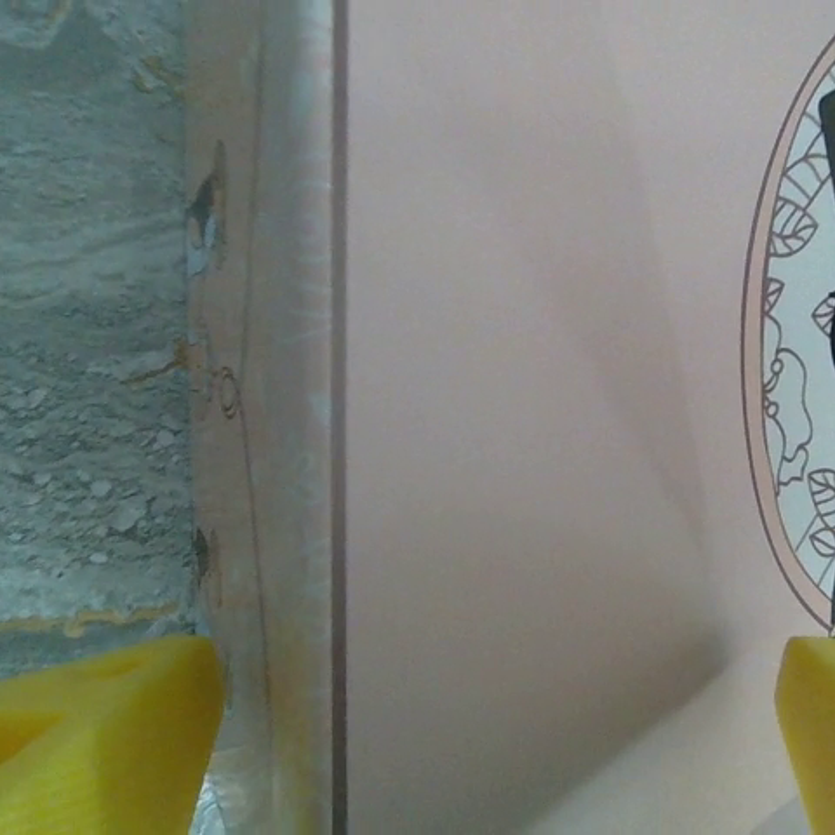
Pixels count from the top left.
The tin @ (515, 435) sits 4 cm from the gripper's fingertips.
